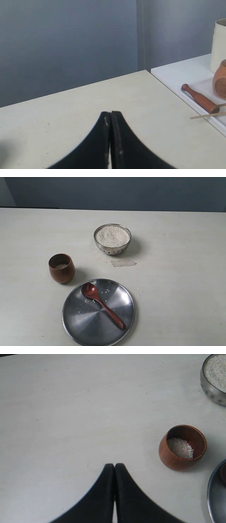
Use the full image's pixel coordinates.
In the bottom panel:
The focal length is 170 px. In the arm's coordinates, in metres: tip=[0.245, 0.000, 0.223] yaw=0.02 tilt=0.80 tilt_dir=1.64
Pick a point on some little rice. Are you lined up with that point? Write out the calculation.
Little rice: at (180, 448)
Where the gripper would land if lowered straight down: (119, 499)
Gap right in the picture ≈ 0.123 m
Gap up in the picture ≈ 0.095 m
Picture right, in the arm's axes = (cos(yaw), sin(yaw)) = (cos(0.02), sin(0.02)) = (1.000, 0.020)
Picture up, in the arm's axes = (-sin(yaw), cos(yaw)) = (-0.020, 1.000)
Move = gap right · picture right + gap up · picture up = 0.123 · (1.000, 0.020) + 0.095 · (-0.020, 1.000) = (0.121, 0.097) m
New position = tip + move = (0.245, 0.000) + (0.121, 0.097) = (0.366, 0.097) m
Length of the move = √(0.121² + 0.097²) = 0.155 m
Lined up (within 0.02 m)? 0.155 ≥ 0.02, so no
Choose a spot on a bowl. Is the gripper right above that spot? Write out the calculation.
Bowl: at (213, 379)
Where the gripper would land if lowered straight down: (119, 499)
Gap right in the picture ≈ 0.210 m
Gap up in the picture ≈ 0.243 m
Picture right, in the arm's axes = (cos(yaw), sin(yaw)) = (cos(0.02), sin(0.02)) = (1.000, 0.020)
Picture up, in the arm's axes = (-sin(yaw), cos(yaw)) = (-0.020, 1.000)
Move = gap right · picture right + gap up · picture up = 0.210 · (1.000, 0.020) + 0.243 · (-0.020, 1.000) = (0.205, 0.247) m
New position = tip + move = (0.245, 0.000) + (0.205, 0.247) = (0.450, 0.247) m
Length of the move = √(0.205² + 0.247²) = 0.321 m
Lined up (within 0.02 m)? 0.321 ≥ 0.02, so no
